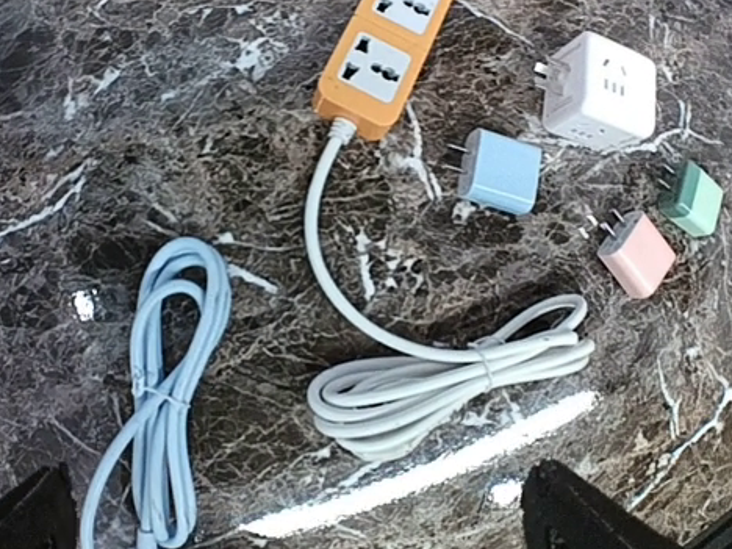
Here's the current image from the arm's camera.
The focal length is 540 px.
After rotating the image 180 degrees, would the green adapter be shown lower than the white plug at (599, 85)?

no

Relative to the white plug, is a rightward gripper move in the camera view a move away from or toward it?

toward

